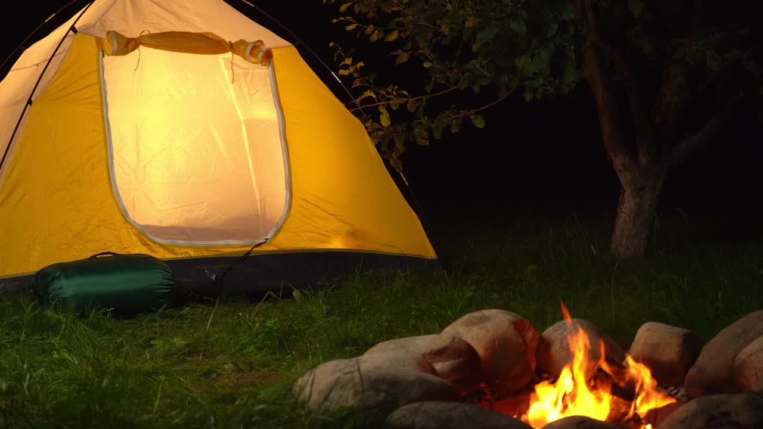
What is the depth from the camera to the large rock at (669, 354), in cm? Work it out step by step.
Edge pixels: (636, 332), (692, 364)
Actual size parallel to the image plane ~ 23.0 cm
Size in the image = sqrt((692 - 636)**2 + (364 - 332)**2) = 64 px
Focal length ~ 880 px
Depth = focal length * actual size / size in the image = 880 * 23.0 / 64 = 316.2 cm
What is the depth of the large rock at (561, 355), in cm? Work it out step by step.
Edge pixels: (536, 367), (625, 351)
Actual size parallel to the image plane ~ 32.4 cm
Size in the image = sqrt((625 - 536)**2 + (367 - 351)**2) = 90 px
Depth = focal length * actual size / size in the image = 880 * 32.4 / 90 = 316.8 cm
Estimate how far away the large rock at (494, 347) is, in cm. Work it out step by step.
Edge pixels: (468, 313), (527, 385)
Actual size parallel to the image plane ~ 33.0 cm
Size in the image = sqrt((527 - 468)**2 + (385 - 313)**2) = 93 px
Depth = focal length * actual size / size in the image = 880 * 33.0 / 93 = 312.3 cm
